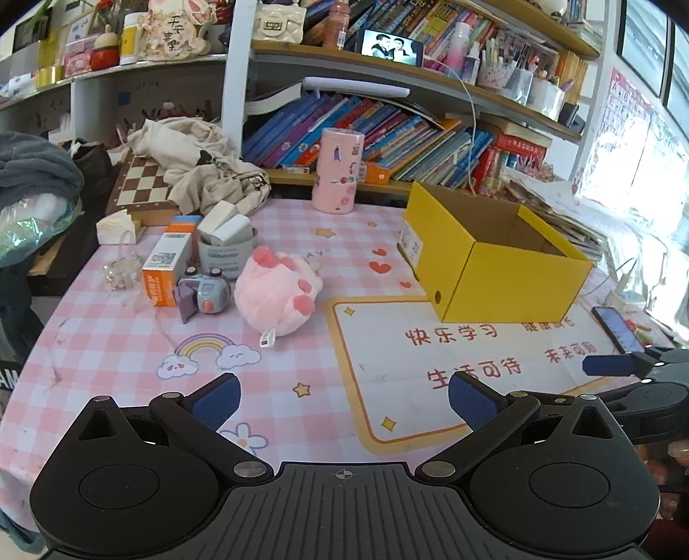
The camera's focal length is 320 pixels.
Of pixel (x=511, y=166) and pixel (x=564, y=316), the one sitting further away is pixel (x=511, y=166).
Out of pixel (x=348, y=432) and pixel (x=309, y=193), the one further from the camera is pixel (x=309, y=193).
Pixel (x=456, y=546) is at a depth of 3.9 cm.
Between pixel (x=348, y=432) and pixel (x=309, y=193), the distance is 56.7 cm.
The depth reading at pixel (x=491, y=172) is 80.4 cm.
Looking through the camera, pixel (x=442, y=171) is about 78.6 cm away.
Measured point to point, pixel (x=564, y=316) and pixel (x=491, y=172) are 53.1 cm apart.
